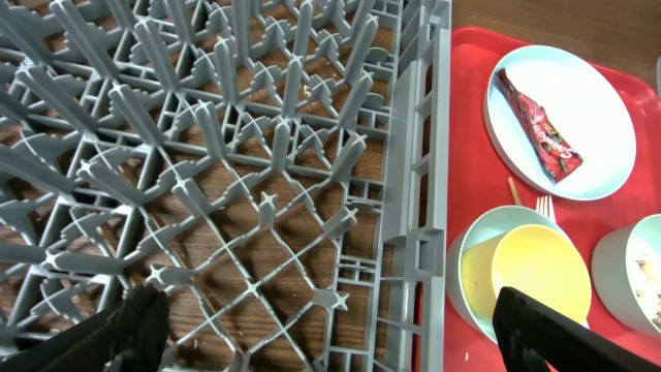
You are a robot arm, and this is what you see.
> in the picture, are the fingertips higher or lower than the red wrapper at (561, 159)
lower
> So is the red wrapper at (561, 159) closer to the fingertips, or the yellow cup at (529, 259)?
the yellow cup
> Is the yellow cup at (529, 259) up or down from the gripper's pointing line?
down
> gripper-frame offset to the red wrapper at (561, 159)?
0.247 m to the right / 0.058 m down / 0.262 m forward
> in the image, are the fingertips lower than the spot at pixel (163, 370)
no
